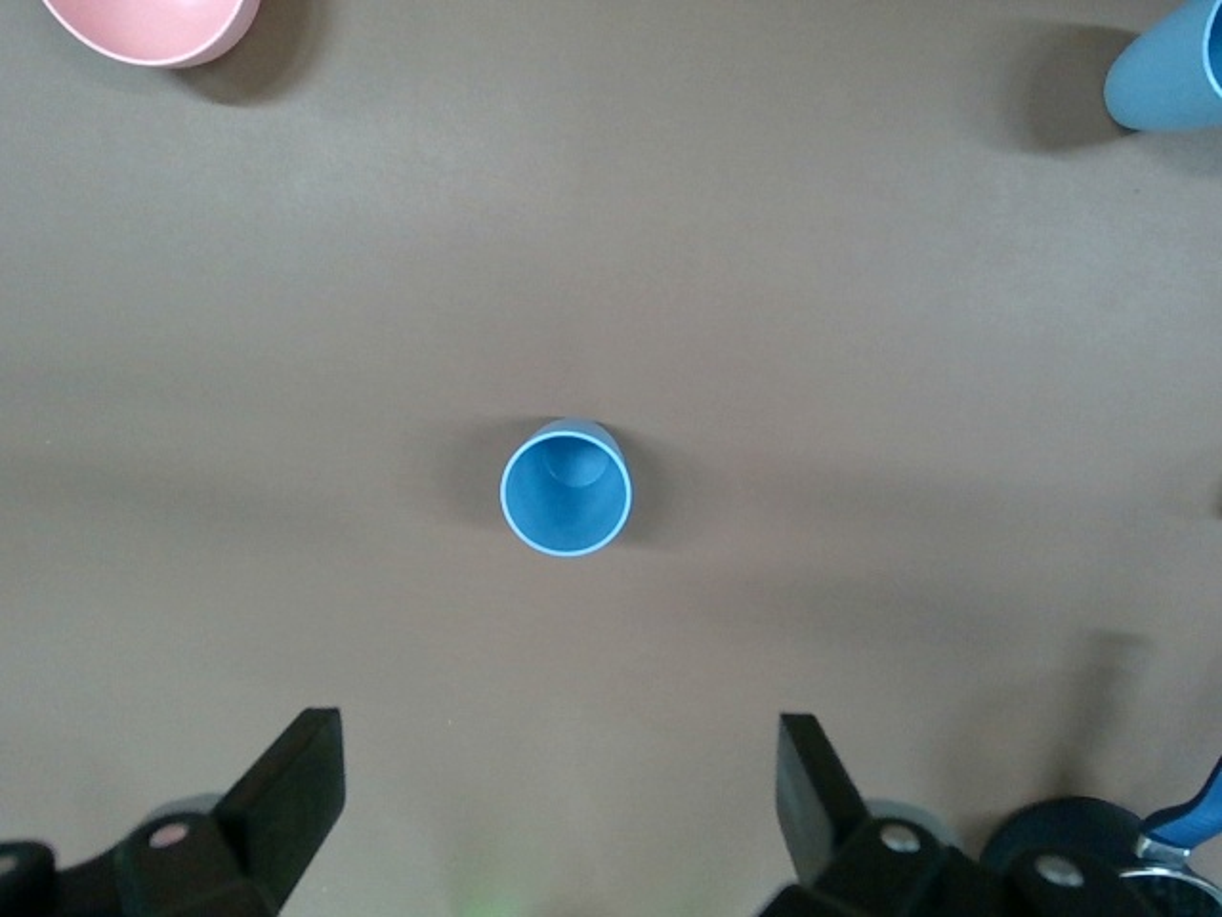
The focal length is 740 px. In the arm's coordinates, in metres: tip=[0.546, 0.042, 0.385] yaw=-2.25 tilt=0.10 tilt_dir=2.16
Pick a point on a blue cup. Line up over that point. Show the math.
Blue cup: at (566, 486)
Spot straight below the gripper: (610, 433)
Error right in the picture ≈ -0.033 m
Error up in the picture ≈ -0.038 m
Picture right, in the arm's axes = (cos(yaw), sin(yaw)) = (cos(-2.25), sin(-2.25)) = (-0.628, -0.778)
Picture up, in the arm's axes = (-sin(yaw), cos(yaw)) = (0.778, -0.628)
Move = error right × picture right + error up × picture up = -0.033 × (-0.628, -0.778) + (-0.038) × (0.778, -0.628) = (-0.009, 0.050) m
Target = tip + move = (0.546, 0.042) + (-0.009, 0.050) = (0.537, 0.092) m
Length of the move = √((-0.009)² + 0.050²) = 0.051 m
Lined up already (within 0.02 m)? 0.051 ≥ 0.02, so no
